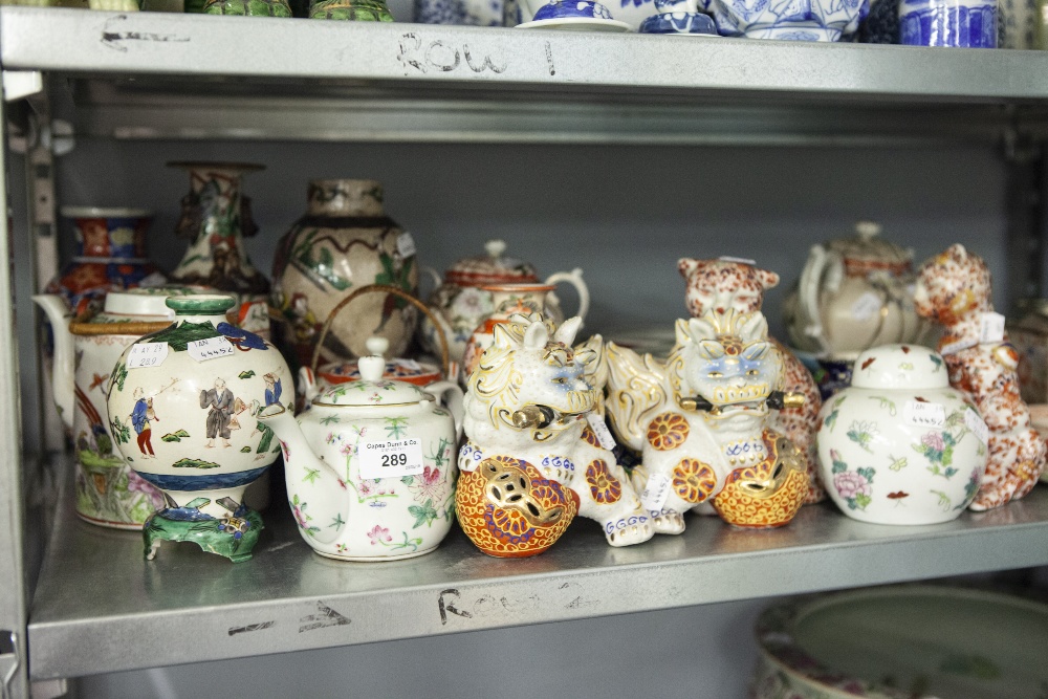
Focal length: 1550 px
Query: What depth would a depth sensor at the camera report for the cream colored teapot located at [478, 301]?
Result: 1.41 metres
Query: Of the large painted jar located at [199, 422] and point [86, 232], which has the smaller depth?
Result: the large painted jar located at [199, 422]
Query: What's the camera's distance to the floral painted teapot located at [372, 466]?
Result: 1.16 metres
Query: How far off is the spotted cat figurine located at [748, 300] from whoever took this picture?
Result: 1.30 metres
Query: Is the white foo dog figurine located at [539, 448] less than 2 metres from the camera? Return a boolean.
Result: true
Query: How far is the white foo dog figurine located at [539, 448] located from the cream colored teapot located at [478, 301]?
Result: 0.27 metres
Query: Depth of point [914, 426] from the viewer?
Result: 1.25 metres
